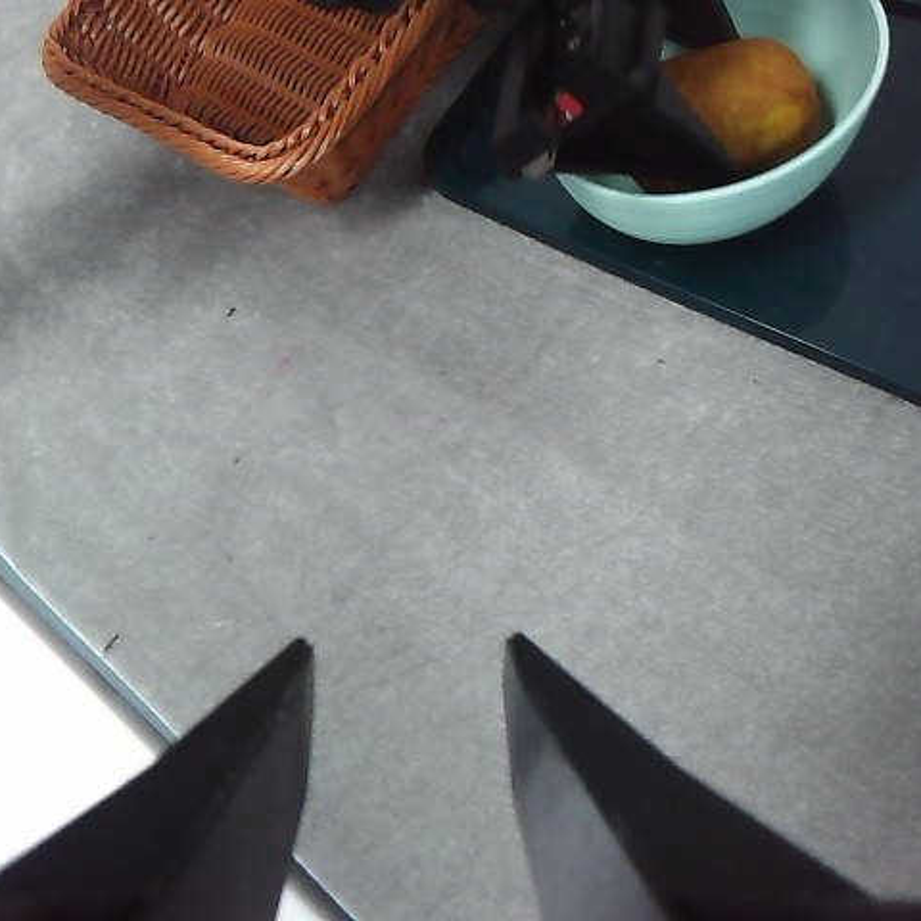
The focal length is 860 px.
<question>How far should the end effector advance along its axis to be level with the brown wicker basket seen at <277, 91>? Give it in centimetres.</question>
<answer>37.4</answer>
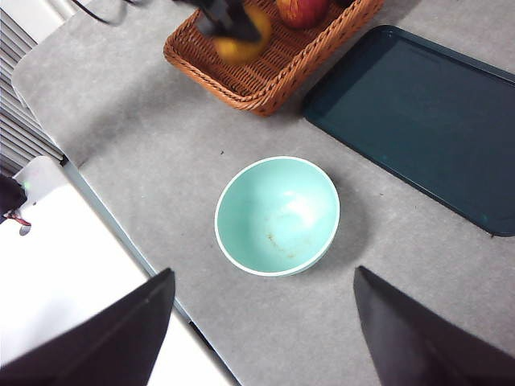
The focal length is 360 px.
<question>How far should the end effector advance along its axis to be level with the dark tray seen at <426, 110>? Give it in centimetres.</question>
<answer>29.7</answer>
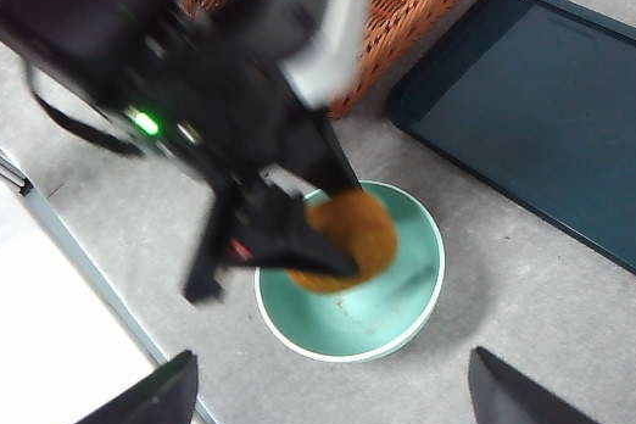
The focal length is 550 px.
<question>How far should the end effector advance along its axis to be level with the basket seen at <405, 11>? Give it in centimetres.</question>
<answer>33.0</answer>
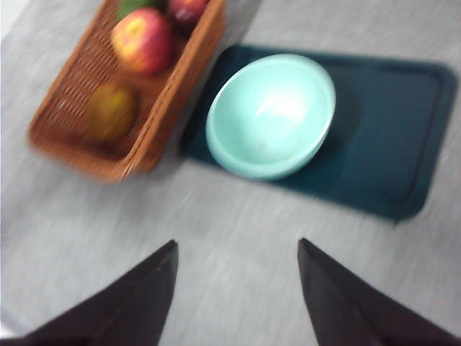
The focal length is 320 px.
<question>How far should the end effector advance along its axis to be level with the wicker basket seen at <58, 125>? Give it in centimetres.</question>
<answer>33.0</answer>
